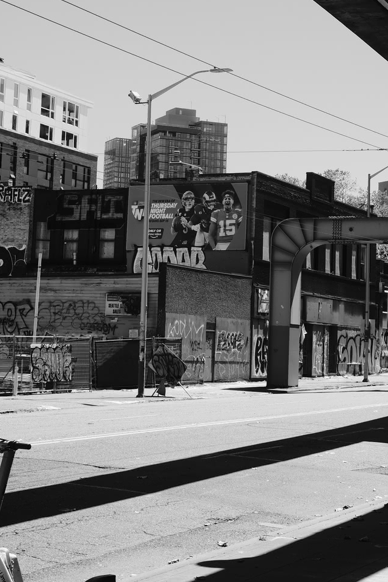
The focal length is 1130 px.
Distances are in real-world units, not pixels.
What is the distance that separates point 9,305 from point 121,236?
8.57 metres

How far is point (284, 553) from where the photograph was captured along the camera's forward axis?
32.4ft

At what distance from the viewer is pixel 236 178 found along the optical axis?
55922mm

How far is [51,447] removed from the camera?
18.3 m

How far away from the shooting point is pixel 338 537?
416 inches

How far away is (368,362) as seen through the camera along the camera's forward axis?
2169 inches

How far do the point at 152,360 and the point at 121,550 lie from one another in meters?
31.3

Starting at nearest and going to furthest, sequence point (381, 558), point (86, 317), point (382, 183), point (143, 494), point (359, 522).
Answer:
1. point (381, 558)
2. point (359, 522)
3. point (143, 494)
4. point (86, 317)
5. point (382, 183)

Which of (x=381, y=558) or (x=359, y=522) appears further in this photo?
(x=359, y=522)

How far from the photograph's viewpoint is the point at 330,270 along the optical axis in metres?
60.6

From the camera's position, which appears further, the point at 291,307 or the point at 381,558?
the point at 291,307

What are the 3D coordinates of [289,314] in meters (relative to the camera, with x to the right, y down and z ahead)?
(3.38, 0.84, 40.14)

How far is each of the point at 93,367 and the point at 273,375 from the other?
21.5 ft

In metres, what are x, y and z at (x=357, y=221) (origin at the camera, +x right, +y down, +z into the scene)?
(5.49, -2.34, 37.77)

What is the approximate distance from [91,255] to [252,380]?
12594 millimetres

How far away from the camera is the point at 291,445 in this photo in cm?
2013

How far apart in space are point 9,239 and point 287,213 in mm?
14728

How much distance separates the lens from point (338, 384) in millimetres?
47308

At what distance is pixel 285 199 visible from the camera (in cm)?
5851

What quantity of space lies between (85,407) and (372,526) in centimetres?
1927

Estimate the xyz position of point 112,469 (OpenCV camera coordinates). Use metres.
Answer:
(-1.10, 2.43, 15.88)

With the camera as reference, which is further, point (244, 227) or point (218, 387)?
point (244, 227)

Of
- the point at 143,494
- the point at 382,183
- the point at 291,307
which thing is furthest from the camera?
the point at 382,183
